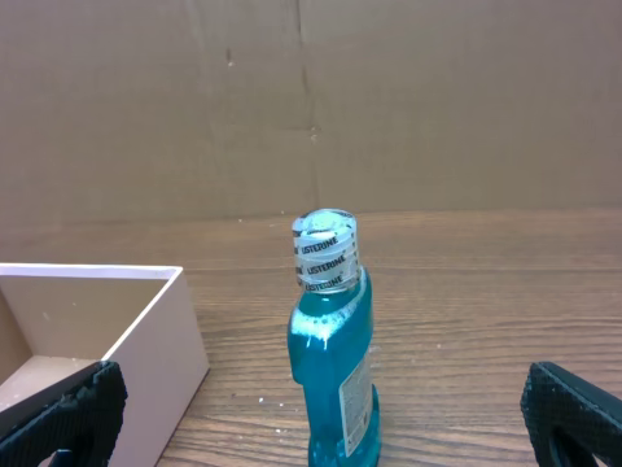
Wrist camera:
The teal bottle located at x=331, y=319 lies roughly 10.1 centimeters from the fingertips.
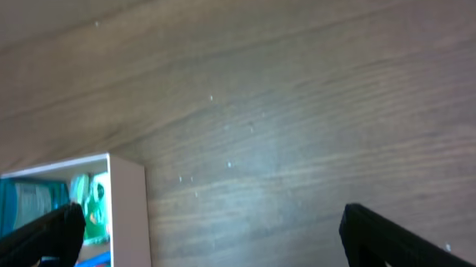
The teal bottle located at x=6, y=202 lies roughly 34.1 centimeters from the fingertips.
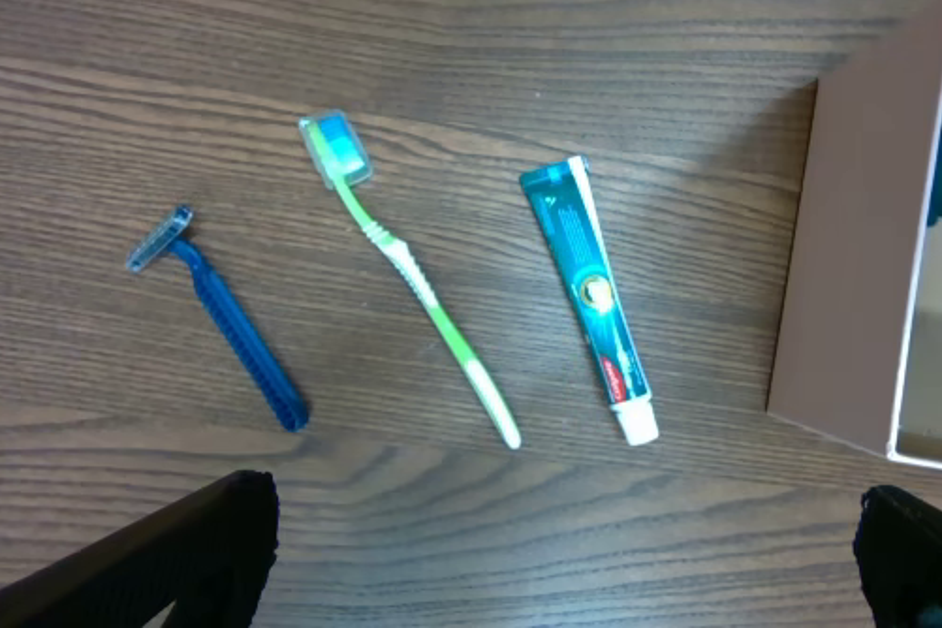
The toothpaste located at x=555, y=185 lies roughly 22.7 centimeters from the fingertips.
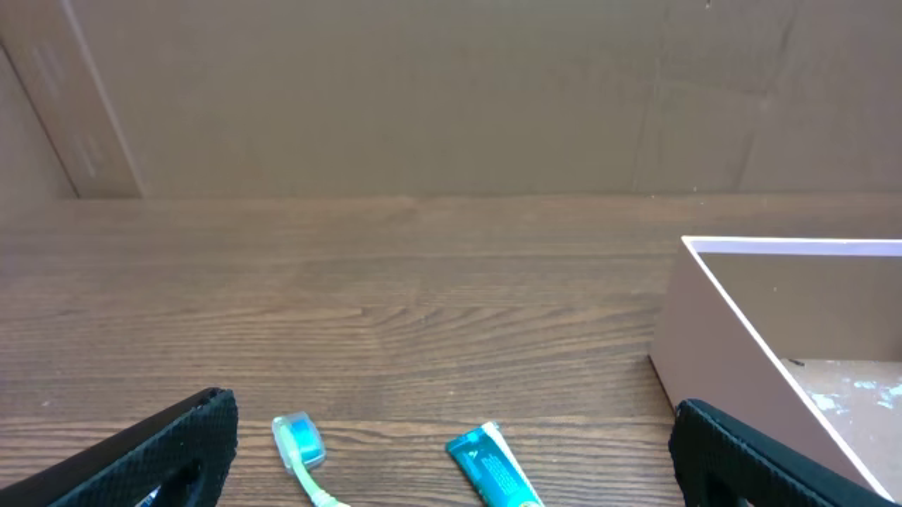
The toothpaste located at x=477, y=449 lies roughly 19.3 centimeters from the fingertips.
